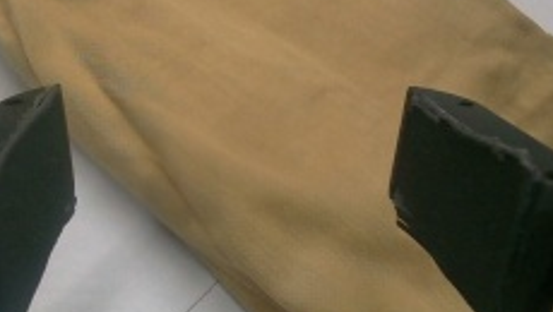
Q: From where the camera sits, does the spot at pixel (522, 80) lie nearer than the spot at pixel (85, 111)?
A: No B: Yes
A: A
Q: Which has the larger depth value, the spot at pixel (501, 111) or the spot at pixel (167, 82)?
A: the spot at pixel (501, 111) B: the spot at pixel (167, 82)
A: A
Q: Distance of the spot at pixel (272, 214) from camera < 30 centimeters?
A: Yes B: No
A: A
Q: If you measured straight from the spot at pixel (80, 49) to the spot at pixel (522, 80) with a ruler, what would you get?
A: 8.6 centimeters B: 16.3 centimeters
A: B
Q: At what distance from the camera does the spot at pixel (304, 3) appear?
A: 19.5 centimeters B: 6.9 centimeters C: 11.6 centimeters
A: A
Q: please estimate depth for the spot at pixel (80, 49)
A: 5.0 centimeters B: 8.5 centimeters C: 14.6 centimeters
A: C
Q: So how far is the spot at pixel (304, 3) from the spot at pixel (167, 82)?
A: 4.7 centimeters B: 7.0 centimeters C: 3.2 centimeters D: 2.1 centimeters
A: B
